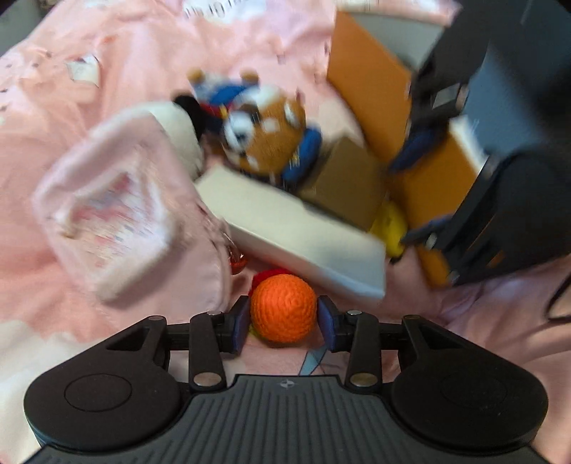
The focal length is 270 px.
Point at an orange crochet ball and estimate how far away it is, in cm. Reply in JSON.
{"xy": [282, 303], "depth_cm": 12.8}
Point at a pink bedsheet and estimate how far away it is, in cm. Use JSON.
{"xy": [143, 45], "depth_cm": 24.3}
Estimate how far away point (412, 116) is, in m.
0.137
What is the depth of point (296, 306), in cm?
12.8
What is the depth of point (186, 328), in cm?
8.9
